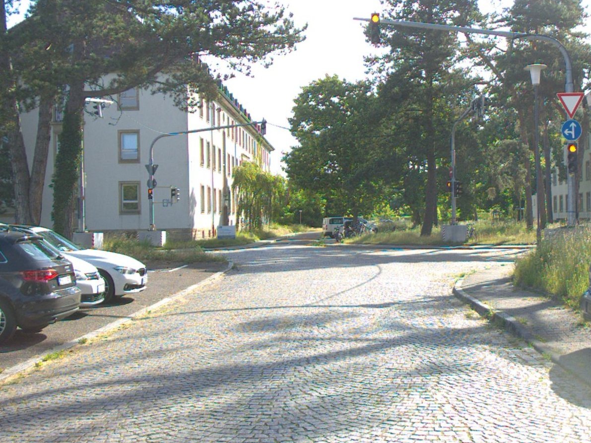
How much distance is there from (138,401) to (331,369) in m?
2.07

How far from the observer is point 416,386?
7.49 meters

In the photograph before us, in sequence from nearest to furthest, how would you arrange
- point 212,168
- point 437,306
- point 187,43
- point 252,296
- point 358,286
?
point 437,306
point 252,296
point 358,286
point 187,43
point 212,168

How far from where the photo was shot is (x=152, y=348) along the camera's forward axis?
10422 millimetres

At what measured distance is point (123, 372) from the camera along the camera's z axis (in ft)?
29.0

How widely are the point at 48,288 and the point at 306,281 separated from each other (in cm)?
1041

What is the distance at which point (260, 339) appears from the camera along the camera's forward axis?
1076 cm

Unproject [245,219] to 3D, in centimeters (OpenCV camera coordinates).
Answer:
(-463, -22, 7586)

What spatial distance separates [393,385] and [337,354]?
5.63 feet

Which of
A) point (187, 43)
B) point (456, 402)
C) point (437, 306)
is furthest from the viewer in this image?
point (187, 43)

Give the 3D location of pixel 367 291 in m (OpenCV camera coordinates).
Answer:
(1.56, 1.46, 17.29)

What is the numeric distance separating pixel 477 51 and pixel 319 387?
42.3m

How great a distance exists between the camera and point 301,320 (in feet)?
41.4

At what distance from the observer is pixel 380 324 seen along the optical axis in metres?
11.9

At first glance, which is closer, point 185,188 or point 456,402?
point 456,402

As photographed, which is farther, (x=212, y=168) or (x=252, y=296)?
(x=212, y=168)

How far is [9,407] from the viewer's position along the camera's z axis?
24.3 ft

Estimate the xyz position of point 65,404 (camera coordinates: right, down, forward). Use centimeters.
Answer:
(-202, 153, 724)

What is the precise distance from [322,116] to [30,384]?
57.9m

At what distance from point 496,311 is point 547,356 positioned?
10.8 feet

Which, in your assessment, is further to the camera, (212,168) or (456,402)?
(212,168)

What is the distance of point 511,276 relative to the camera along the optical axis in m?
19.7

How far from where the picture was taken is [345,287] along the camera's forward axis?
18.2 metres
